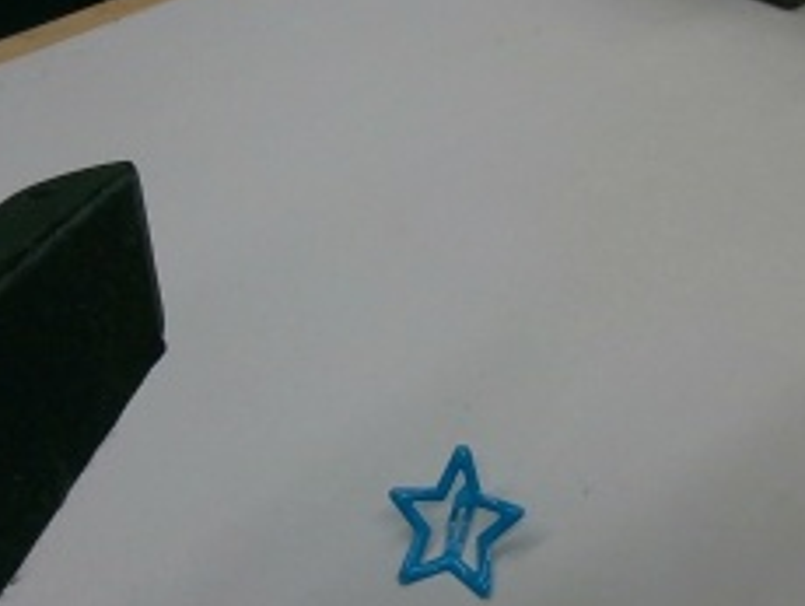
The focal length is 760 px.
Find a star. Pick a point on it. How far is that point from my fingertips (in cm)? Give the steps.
Where the fingertips would meet: at (509, 188), depth ≈ 10.8 cm
Star: at (467, 499), depth ≈ 18.1 cm
Ahead = object depth - fingertip depth = 18.1 - 10.8 = 7.3 cm
Right of the fingertips ≈ -0.7 cm
Down from the fingertips ≈ 7.1 cm
Total distance = sqrt(ahead^2 + right^2 + down^2) = sqrt(7.3^2 + (-0.7)^2 + 7.1^2) = 10.2 cm
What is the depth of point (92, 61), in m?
0.426
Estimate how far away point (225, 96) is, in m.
0.366
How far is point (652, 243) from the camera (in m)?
0.242
